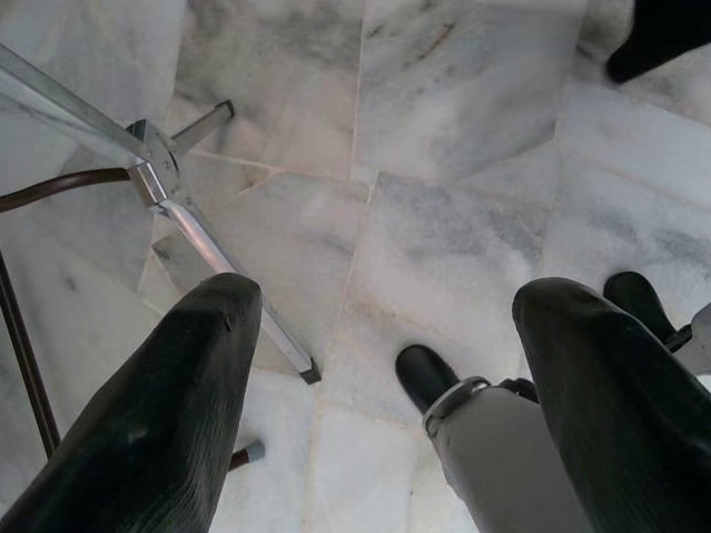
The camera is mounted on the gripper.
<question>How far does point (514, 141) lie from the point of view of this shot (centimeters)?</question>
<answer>67.4 centimeters</answer>
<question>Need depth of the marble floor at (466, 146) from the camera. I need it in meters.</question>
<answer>0.682 meters</answer>
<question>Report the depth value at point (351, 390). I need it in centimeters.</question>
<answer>65.1 centimeters</answer>
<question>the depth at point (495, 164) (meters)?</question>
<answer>0.673 meters</answer>
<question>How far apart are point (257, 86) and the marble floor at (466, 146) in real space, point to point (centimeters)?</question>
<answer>34.7 centimeters</answer>
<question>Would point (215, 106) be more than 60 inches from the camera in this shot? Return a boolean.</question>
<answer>false</answer>
